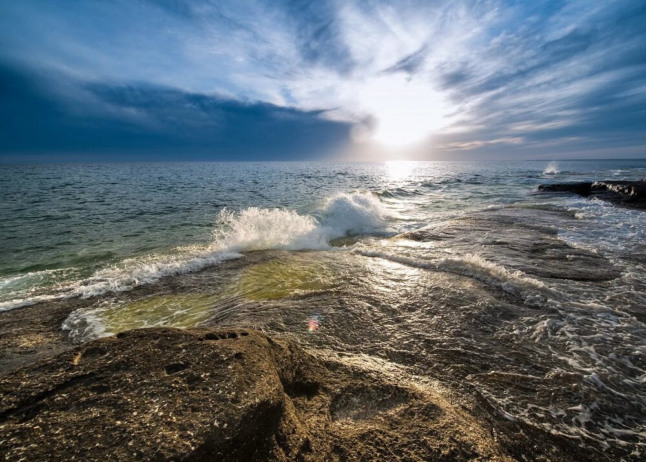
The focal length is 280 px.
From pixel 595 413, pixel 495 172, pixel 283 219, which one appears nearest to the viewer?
pixel 595 413

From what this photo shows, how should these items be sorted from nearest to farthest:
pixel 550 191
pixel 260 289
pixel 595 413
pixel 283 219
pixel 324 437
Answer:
pixel 324 437
pixel 595 413
pixel 260 289
pixel 283 219
pixel 550 191

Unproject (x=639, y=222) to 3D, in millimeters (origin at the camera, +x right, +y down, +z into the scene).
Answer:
(13556, -360, 12172)

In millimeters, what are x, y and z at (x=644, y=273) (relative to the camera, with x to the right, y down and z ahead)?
(7388, 980, 6527)

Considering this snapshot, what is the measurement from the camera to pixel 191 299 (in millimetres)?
5910

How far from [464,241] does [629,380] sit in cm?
675

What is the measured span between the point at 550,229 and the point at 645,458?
10872mm

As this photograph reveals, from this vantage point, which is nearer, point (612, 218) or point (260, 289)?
point (260, 289)

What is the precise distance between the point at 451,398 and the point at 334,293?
9.84 feet

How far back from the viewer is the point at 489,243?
9352 millimetres

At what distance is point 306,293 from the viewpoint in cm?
570

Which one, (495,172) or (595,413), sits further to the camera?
(495,172)

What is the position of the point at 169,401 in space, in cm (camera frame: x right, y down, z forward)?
(-102, 113, 188)

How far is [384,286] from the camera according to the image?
588 cm

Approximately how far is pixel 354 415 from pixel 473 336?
2.40 meters

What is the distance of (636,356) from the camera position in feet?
12.3

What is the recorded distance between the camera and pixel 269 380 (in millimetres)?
2197

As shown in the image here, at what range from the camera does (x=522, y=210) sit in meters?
16.4

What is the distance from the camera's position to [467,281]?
20.0 ft

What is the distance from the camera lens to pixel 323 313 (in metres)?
4.73

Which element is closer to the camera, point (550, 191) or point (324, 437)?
point (324, 437)

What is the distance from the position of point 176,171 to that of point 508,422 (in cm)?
8787

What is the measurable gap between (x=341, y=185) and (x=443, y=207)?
19.7 metres
